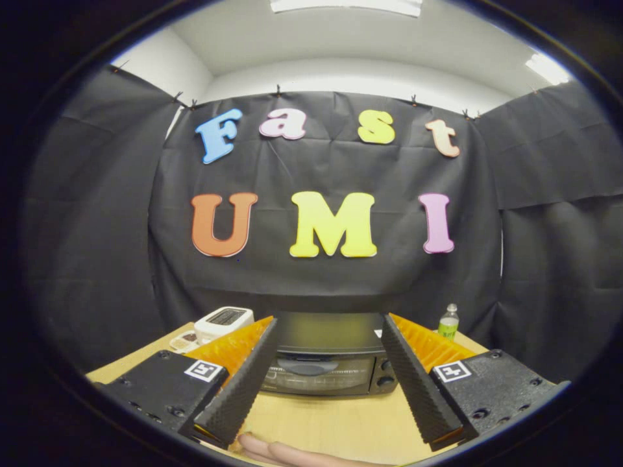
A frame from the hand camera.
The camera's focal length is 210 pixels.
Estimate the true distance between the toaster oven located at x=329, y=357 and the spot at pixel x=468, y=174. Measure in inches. 42.1 inches
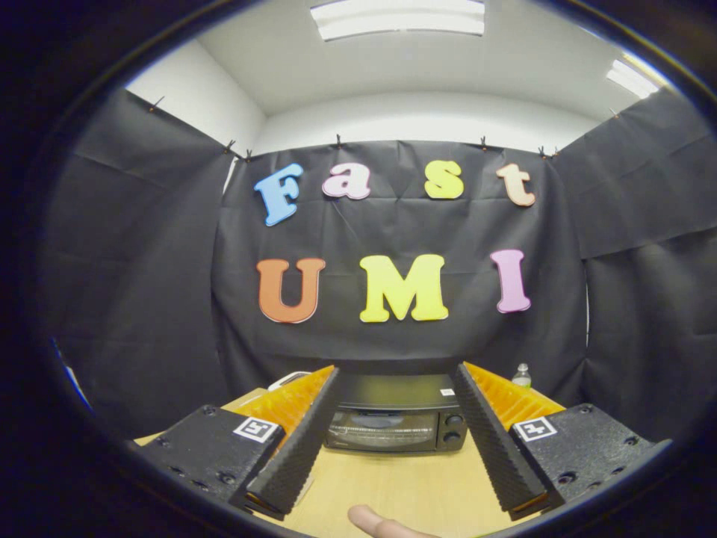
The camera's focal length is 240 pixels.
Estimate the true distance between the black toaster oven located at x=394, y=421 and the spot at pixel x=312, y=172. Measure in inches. 47.9 inches
